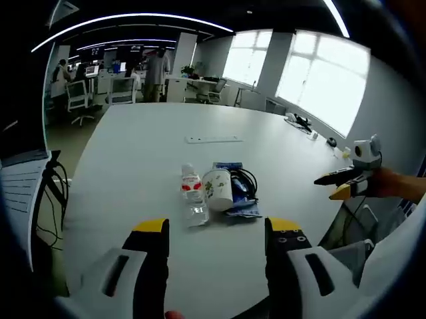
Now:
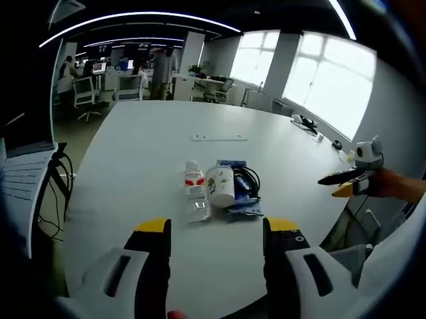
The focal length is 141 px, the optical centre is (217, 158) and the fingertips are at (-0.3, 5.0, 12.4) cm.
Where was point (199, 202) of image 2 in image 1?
[196, 207]
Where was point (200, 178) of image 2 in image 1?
[196, 182]
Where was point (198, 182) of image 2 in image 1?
[195, 186]
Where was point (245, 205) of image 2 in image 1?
[243, 207]
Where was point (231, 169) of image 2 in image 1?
[227, 171]
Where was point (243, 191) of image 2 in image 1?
[241, 193]
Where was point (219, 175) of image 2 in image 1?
[216, 179]
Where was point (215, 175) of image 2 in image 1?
[212, 178]
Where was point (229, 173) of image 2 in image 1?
[226, 176]
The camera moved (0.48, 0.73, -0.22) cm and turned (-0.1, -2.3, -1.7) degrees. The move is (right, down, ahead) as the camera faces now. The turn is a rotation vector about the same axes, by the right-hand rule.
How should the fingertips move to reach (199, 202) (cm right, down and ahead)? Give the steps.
Match in image 1: (196, 207)
Lens distortion: small
With the camera's turn undone = (196, 207) rotated by (0.1, 2.3, 1.7) degrees = (200, 206)
Disparity in y = 206 - 202 = 4 px, too small to triangulate
Depth ≈ 32.2 cm
Right of the camera ≈ -4.3 cm
Down from the camera ≈ 10.6 cm
From the fingertips = (right, down, depth) - fingertips = (-4.3, 10.6, 32.2) - (-0.3, 5.0, 12.4) = (-4.0, 5.6, 19.8) cm
Would closing now pinch that exact spot? no
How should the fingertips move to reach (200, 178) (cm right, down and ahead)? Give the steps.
Match in image 1: (196, 182)
Lens distortion: small
With the camera's turn undone = (196, 182) rotated by (0.1, 2.3, 1.7) degrees = (201, 181)
Disparity in y = 181 - 178 = 3 px, too small to triangulate
Depth ≈ 33.3 cm
Right of the camera = (x - centre x) × depth / focal length = (200 - 217) × 33.3 / 141 = -4.0 cm
Down from the camera = (y - centre y) × depth / focal length = (178 - 158) × 33.3 / 141 = 4.7 cm
From the fingertips = (right, down, depth) - fingertips = (-4.0, 4.7, 33.3) - (-0.3, 5.0, 12.4) = (-3.7, -0.3, 20.9) cm
Would closing now pinch that exact spot? no
